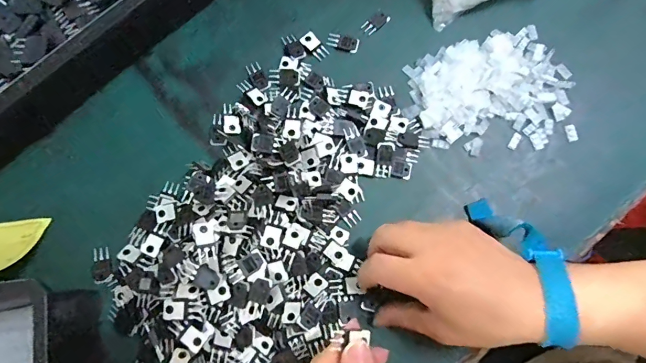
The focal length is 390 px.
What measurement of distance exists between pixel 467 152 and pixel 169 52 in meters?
0.312

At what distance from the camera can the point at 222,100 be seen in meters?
0.374

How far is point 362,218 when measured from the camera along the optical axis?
0.355 metres

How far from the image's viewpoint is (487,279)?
0.278 m

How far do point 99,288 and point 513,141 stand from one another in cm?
40.0

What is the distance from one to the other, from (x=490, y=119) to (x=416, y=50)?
0.338 ft

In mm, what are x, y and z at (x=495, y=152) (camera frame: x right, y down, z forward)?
(161, -27, 373)

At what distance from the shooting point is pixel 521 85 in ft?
1.264

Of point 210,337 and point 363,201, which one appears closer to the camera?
point 210,337

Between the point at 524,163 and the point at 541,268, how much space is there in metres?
0.115

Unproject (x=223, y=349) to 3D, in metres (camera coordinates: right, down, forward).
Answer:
(-0.079, 0.132, 0.304)

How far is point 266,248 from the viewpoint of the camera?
12.55 inches

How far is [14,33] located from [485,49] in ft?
1.543

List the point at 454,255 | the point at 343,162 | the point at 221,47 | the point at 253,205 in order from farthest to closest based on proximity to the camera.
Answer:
the point at 221,47 > the point at 343,162 > the point at 253,205 > the point at 454,255

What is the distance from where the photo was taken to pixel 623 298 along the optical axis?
0.289 meters

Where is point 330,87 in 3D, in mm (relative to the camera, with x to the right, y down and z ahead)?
(6, -91, 377)

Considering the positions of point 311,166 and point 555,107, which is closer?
point 311,166

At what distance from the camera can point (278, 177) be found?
0.334 meters

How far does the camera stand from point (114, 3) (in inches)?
15.19

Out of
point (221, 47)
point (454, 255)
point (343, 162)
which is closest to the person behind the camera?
point (454, 255)

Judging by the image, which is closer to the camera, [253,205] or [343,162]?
[253,205]

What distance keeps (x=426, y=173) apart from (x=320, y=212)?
108mm

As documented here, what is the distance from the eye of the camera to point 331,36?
0.395m
